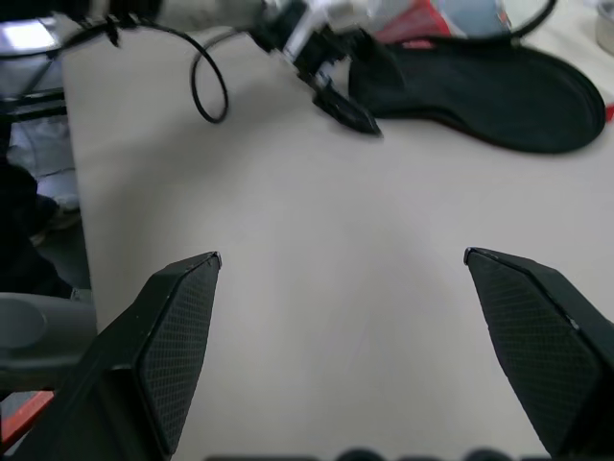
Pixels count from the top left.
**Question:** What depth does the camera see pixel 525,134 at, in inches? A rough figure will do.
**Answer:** Its depth is about 15 in.

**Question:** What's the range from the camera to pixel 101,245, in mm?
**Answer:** I'd estimate 285 mm.

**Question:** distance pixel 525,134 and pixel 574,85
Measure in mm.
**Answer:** Close to 126 mm.

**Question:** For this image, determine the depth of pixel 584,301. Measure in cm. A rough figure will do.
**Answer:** 7 cm from the camera.

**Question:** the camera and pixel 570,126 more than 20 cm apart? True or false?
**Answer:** true

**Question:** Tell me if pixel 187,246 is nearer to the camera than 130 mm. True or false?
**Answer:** false

